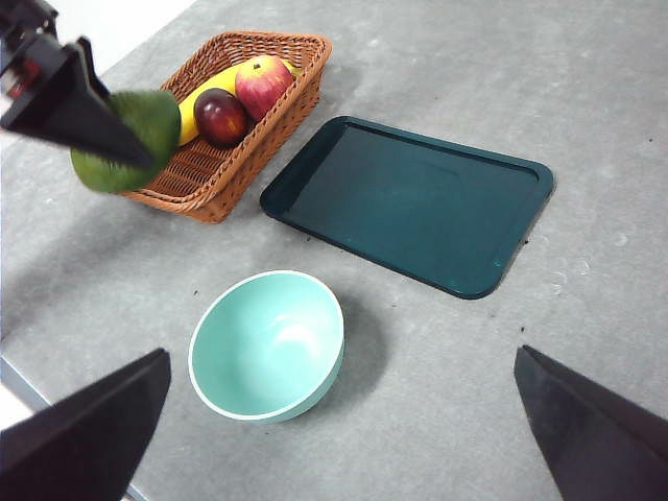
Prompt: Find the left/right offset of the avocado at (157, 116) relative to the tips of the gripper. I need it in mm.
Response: 133 mm left

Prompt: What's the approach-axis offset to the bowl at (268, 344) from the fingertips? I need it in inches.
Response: Around 9.5 in

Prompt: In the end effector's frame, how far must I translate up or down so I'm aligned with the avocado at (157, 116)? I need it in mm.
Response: 38 mm up

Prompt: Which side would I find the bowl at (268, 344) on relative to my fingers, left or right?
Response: Left

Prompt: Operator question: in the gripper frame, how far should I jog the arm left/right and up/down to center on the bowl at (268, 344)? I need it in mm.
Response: 63 mm left; 150 mm down

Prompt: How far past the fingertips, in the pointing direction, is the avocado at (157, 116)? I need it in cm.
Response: Around 24.6 cm

